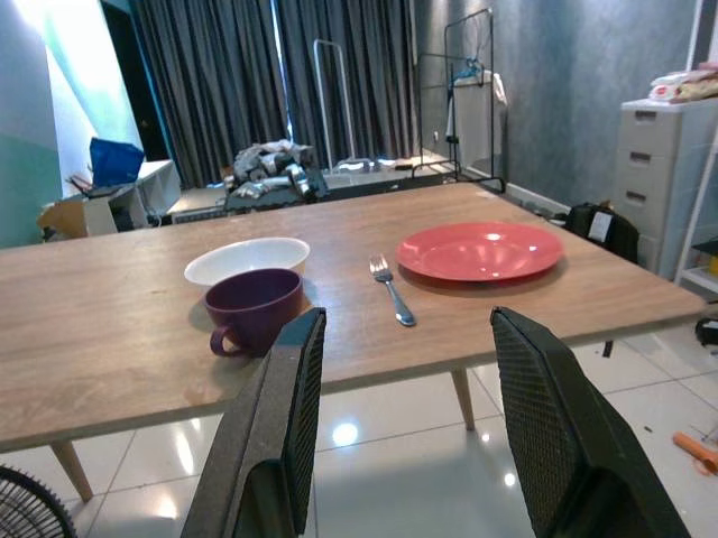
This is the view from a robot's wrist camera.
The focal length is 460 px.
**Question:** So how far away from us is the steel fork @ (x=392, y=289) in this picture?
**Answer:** 548 millimetres

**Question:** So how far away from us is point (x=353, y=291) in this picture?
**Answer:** 563 millimetres

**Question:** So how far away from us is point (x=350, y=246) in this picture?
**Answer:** 717 millimetres

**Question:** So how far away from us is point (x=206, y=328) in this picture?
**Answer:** 532 millimetres

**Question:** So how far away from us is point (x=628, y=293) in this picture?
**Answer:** 483 millimetres

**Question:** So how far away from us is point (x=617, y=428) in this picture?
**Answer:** 72 millimetres

